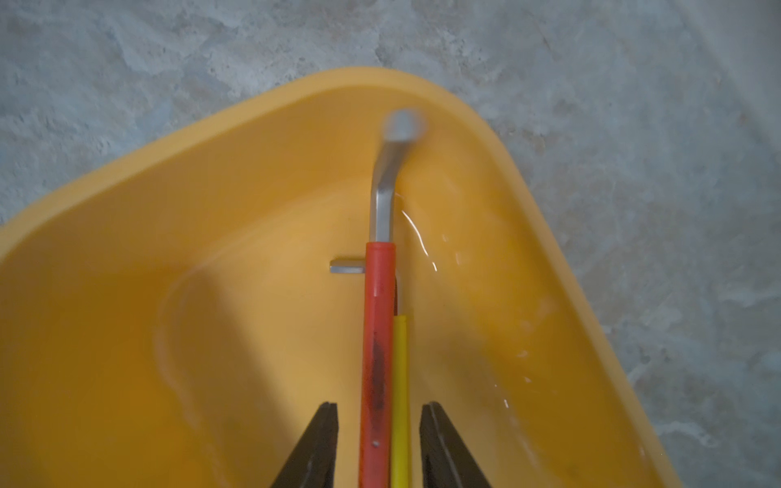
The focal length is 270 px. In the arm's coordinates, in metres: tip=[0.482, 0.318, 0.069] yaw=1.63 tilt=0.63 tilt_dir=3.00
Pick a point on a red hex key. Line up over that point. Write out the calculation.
Red hex key: at (379, 316)
Where the gripper would land: (374, 391)
Gap right in the image: about 0.002 m
Gap up in the image: about 0.029 m
Image right, in the arm's axes = (cos(yaw), sin(yaw)) = (cos(1.63), sin(1.63)) = (-0.059, 0.998)
Image up, in the arm's axes = (-sin(yaw), cos(yaw)) = (-0.998, -0.059)
Move = gap right * image right + gap up * image up = 0.002 * (-0.059, 0.998) + 0.029 * (-0.998, -0.059) = (-0.029, 0.000) m
New position = tip + move = (0.482, 0.318) + (-0.029, 0.000) = (0.453, 0.318) m
Distance to move = sqrt((-0.029)^2 + 0.000^2) = 0.029 m
Lined up to begin with (within 0.02 m)? 0.029 >= 0.02, so no
